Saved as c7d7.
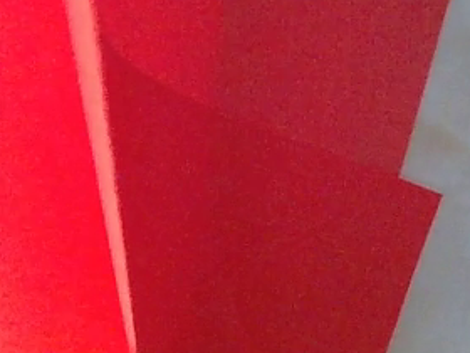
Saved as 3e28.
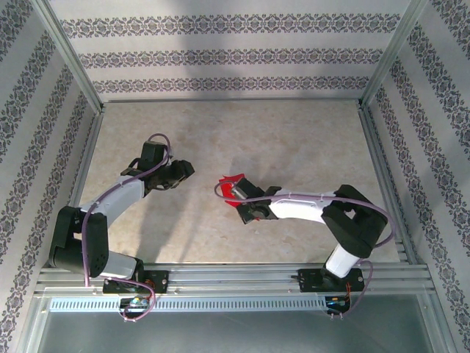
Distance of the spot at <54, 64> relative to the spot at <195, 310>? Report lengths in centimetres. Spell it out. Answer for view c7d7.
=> Four centimetres.
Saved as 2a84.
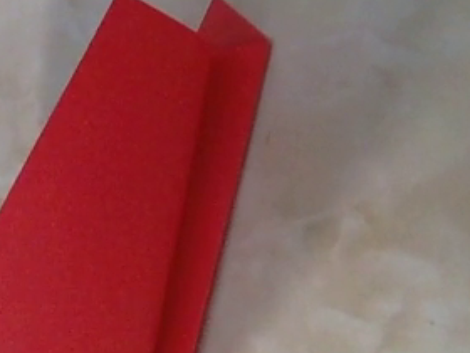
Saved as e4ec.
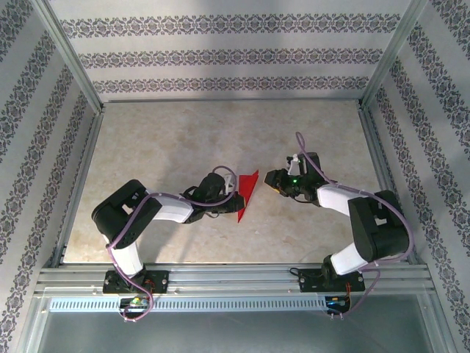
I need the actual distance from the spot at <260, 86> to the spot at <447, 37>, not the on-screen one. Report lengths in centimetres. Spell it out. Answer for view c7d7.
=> Three centimetres.
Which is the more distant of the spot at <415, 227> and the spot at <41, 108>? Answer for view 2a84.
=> The spot at <41, 108>.
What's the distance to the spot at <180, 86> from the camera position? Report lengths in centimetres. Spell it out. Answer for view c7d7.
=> Nine centimetres.
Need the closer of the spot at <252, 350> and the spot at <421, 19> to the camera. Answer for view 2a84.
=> The spot at <421, 19>.
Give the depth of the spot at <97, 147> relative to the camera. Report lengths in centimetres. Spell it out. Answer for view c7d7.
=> Nine centimetres.
